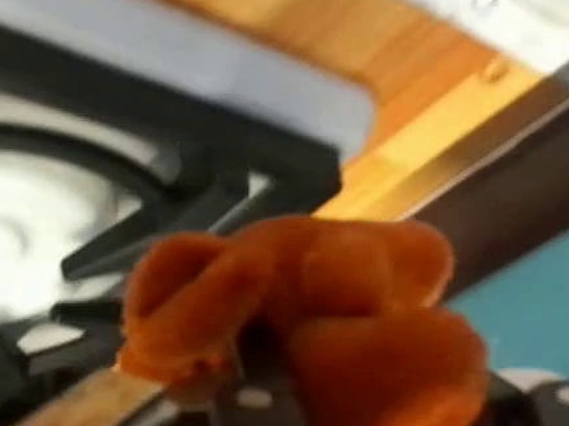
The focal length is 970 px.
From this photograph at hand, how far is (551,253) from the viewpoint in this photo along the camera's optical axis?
0.232 meters

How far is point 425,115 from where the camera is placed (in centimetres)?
25.5

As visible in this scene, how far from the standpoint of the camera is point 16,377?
0.268 metres

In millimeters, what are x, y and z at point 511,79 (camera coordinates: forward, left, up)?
(249, -55, 33)

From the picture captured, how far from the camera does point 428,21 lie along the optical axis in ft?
0.742

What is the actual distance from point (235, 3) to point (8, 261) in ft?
0.275

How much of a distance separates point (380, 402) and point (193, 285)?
35mm

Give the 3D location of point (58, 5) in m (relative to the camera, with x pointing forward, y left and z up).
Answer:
(0.186, 0.044, 0.040)

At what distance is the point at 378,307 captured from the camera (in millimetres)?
148

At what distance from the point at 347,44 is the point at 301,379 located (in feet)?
0.365

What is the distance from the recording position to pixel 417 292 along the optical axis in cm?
15.6

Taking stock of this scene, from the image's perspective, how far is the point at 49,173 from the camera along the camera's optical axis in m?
0.207

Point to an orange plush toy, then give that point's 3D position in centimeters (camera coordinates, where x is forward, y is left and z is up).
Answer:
(379,358), at (13.6, -1.3, -2.0)

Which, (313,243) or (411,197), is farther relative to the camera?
(411,197)

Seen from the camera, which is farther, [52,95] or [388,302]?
[52,95]

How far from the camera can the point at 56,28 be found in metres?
0.187

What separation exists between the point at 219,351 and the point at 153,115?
0.074 metres

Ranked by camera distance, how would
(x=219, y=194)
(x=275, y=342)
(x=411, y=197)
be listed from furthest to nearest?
(x=411, y=197), (x=219, y=194), (x=275, y=342)
